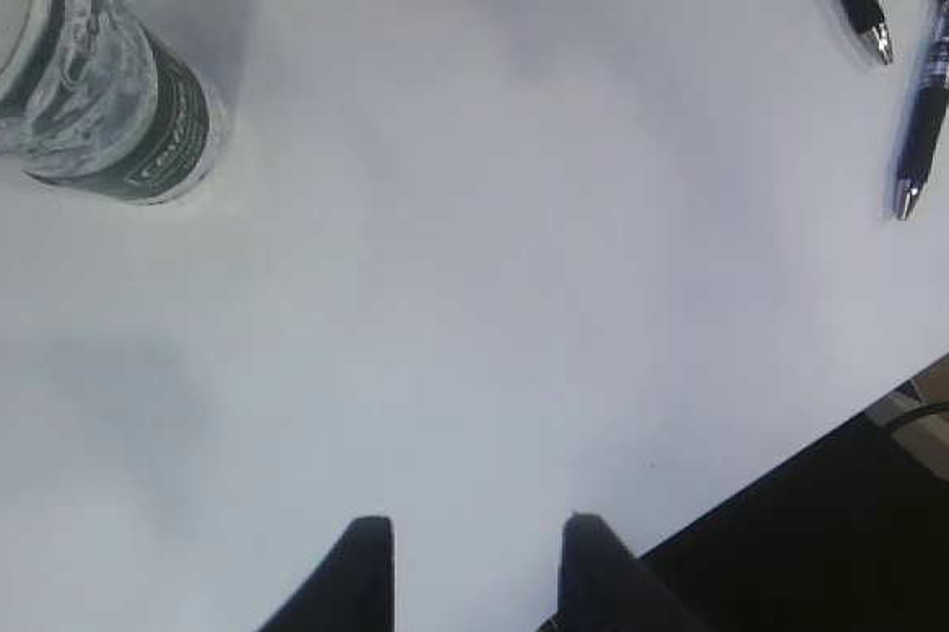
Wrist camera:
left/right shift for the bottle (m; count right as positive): -0.109
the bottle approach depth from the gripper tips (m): 0.122
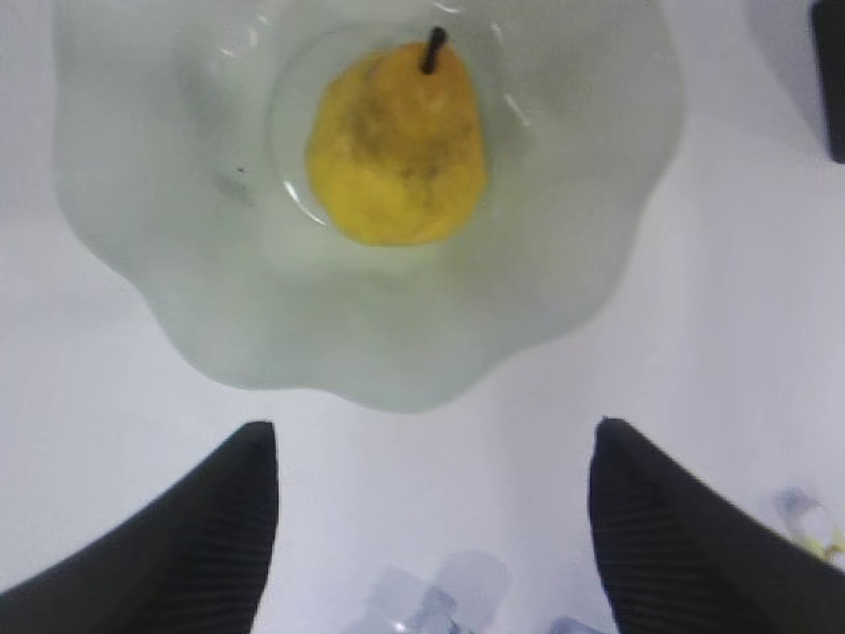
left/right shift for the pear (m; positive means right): -0.013
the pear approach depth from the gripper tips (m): 0.113
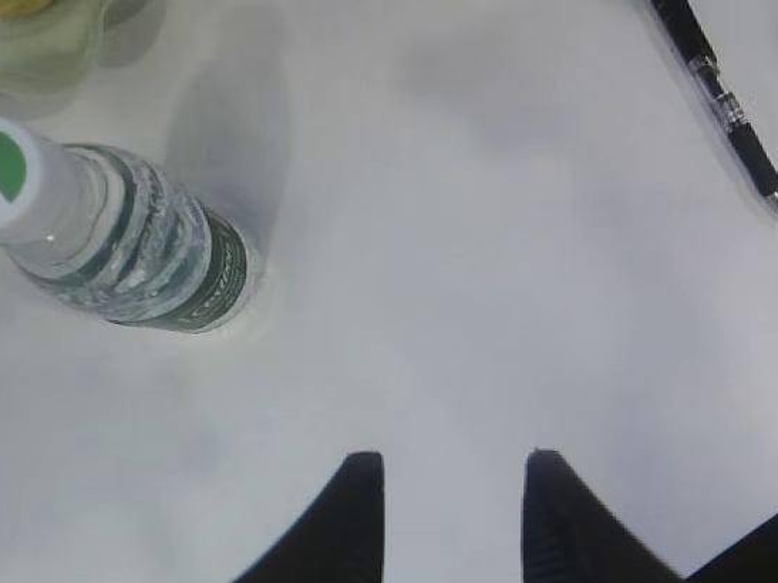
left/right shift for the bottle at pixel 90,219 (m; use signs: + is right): -0.111
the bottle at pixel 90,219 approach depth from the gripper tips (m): 0.112
